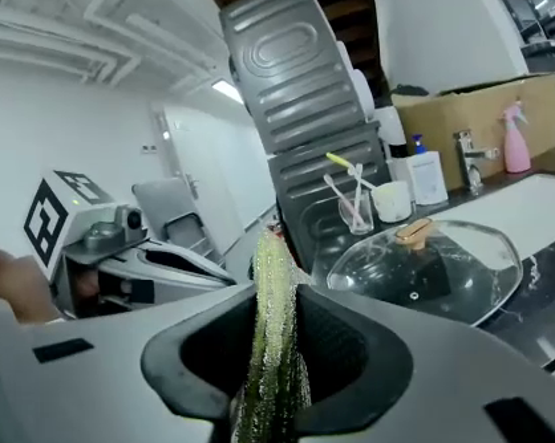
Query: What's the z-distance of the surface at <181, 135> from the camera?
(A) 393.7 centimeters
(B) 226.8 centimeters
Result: B
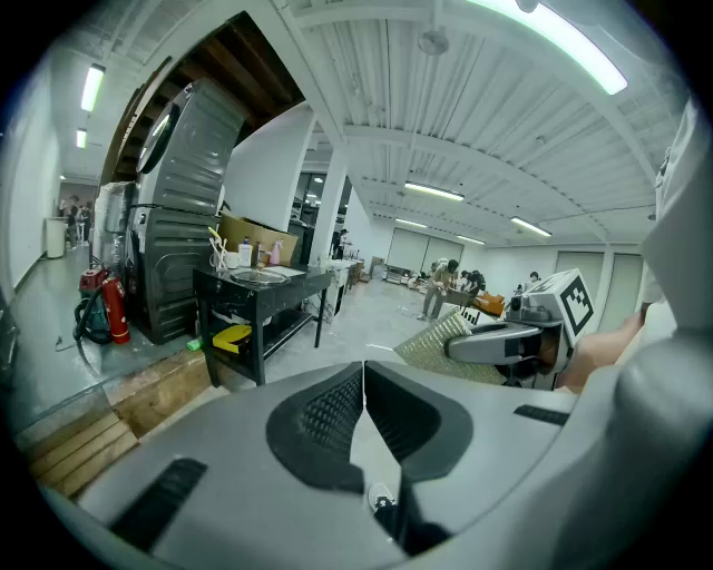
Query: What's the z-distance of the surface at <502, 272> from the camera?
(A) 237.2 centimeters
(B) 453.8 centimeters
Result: B
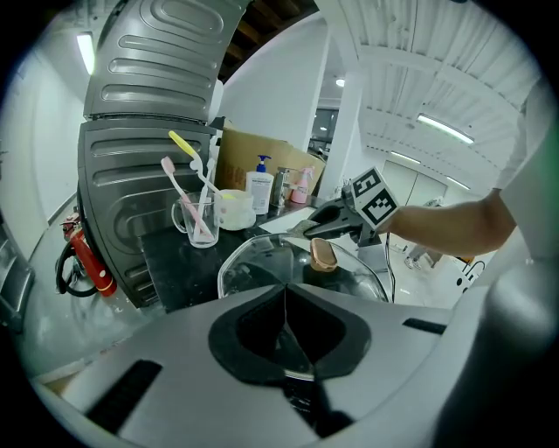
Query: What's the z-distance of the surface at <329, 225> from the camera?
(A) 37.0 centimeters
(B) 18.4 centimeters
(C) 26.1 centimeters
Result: C
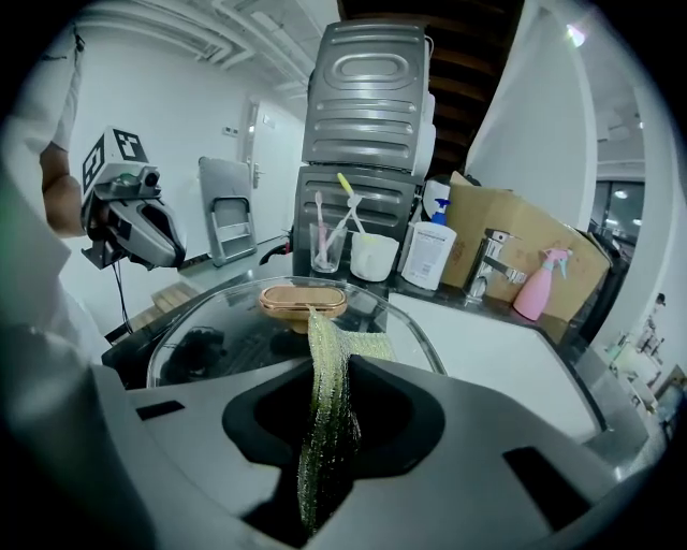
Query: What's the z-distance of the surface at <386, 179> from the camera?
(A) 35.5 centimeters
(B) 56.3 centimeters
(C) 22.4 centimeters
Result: B
